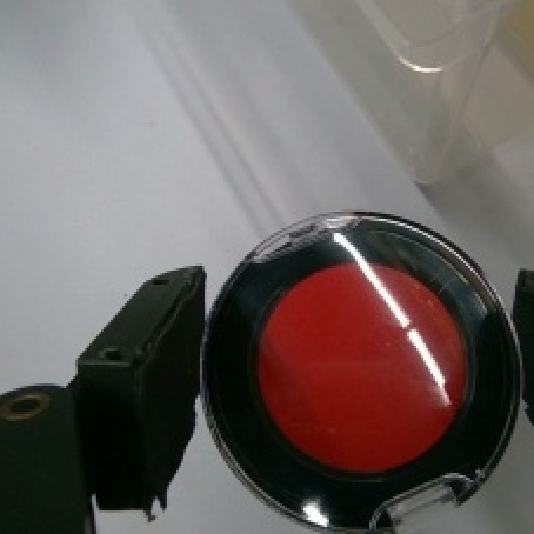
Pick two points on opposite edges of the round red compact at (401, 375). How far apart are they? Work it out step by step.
Physical size ≈ 5.1 cm
Edges: (203, 375), (518, 375)
Size in the image = 518 - 203 = 315 px
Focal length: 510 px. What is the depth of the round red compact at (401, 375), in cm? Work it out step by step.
Depth = focal length * physical size / size in the image = 510 * 5.1 / 315 = 8.3 cm
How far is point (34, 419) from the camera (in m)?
0.060
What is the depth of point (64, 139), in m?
0.210
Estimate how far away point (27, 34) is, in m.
0.227
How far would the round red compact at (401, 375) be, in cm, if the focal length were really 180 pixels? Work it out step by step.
Depth = focal length * physical size / size in the image = 180 * 5.1 / 315 = 2.9 cm
